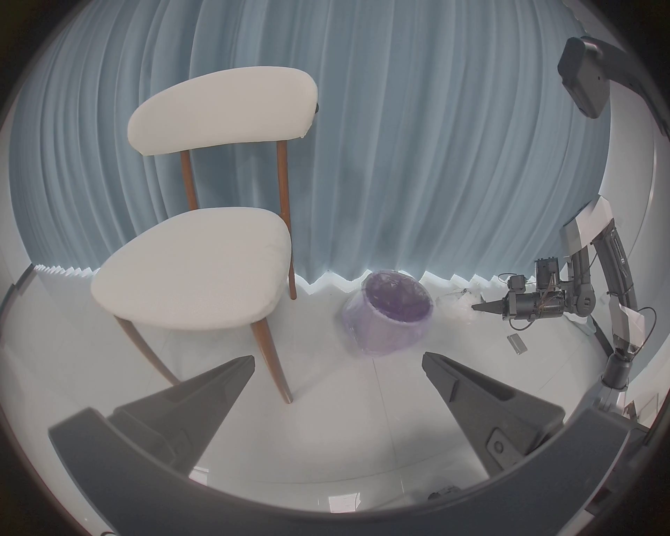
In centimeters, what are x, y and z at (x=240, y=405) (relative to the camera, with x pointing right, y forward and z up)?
(-30.9, 46.5, -44.6)

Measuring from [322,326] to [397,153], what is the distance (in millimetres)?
766

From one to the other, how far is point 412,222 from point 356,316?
0.464 meters

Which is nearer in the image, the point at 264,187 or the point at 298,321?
the point at 264,187

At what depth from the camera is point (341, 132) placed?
1.778 feet

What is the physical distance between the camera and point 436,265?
0.996 meters

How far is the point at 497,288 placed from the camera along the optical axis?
976 millimetres

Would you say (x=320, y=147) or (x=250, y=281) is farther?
(x=320, y=147)

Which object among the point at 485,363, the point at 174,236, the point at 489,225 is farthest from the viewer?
the point at 489,225

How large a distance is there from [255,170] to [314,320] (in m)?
0.624

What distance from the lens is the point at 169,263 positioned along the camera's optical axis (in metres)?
0.239

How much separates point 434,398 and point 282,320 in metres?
0.675

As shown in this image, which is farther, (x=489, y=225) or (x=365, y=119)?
(x=489, y=225)

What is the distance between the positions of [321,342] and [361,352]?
0.535 feet

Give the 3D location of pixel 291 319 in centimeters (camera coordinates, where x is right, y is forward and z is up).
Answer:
(-18.6, 76.5, -21.9)

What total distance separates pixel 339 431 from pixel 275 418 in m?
0.201

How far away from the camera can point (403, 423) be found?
442mm

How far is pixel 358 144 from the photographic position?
21.40 inches

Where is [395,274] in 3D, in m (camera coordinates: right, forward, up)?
(0.220, 0.635, -0.017)

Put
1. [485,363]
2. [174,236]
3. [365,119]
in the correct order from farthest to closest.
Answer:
1. [485,363]
2. [365,119]
3. [174,236]

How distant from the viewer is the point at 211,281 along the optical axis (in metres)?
0.222

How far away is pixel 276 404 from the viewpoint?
0.484m

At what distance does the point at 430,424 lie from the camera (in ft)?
1.405
